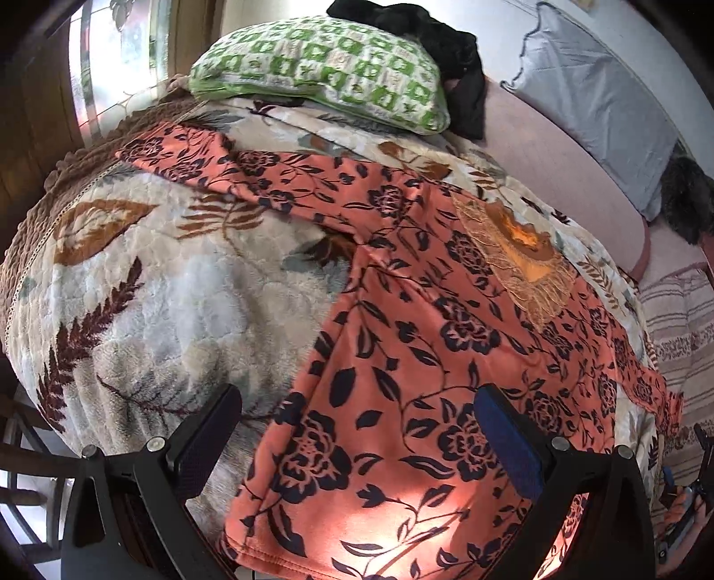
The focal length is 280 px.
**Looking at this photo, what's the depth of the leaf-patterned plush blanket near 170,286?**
Roughly 20 centimetres.

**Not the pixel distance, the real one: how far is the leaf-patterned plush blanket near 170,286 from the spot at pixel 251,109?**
Roughly 38 centimetres.

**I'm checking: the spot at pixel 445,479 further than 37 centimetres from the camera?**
No.

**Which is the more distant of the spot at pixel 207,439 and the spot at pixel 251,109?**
The spot at pixel 251,109.

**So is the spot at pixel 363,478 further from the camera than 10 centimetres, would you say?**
Yes.

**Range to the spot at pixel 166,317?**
Roughly 18 centimetres.

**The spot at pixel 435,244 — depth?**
Roughly 31 centimetres.

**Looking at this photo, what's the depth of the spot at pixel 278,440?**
Roughly 16 centimetres.

